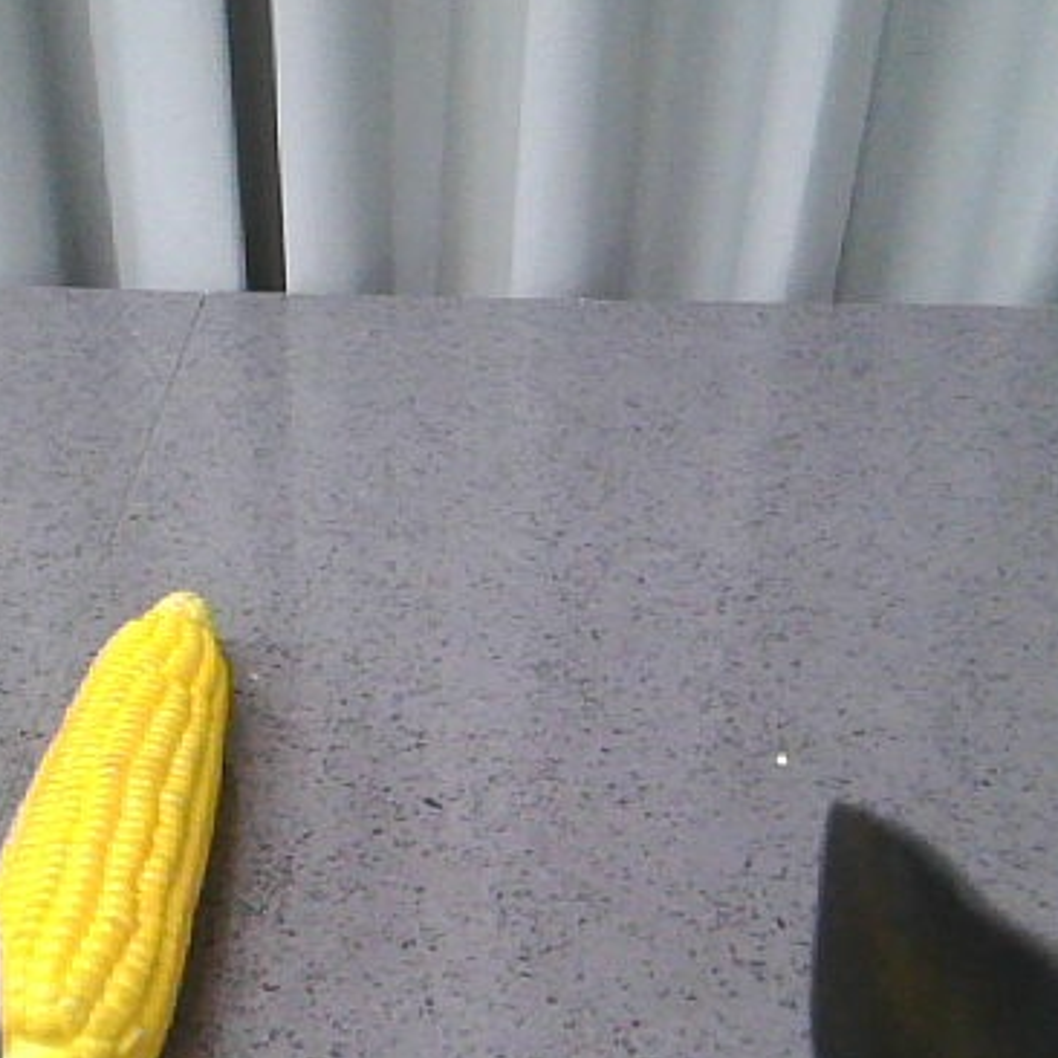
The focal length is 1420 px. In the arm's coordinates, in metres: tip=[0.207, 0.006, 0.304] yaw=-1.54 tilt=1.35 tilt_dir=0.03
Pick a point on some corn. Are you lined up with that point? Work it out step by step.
Corn: at (96, 874)
Going straight down, the gripper lands: below the image
Error right in the image ≈ -0.076 m
Error up in the image ≈ 0.155 m
Image right, in the arm's axes = (cos(yaw), sin(yaw)) = (cos(-1.54), sin(-1.54)) = (0.031, -1.000)
Image up, in the arm's axes = (-sin(yaw), cos(yaw)) = (1.000, 0.031)
Move = error right · image right + error up · image up = -0.076 · (0.031, -1.000) + 0.155 · (1.000, 0.031) = (0.153, 0.081) m
Target = tip + move = (0.207, 0.006) + (0.153, 0.081) = (0.360, 0.087) m
Length of the move = √(0.153² + 0.081²) = 0.173 m
Lined up (within 0.02 m)? 0.173 ≥ 0.02, so no
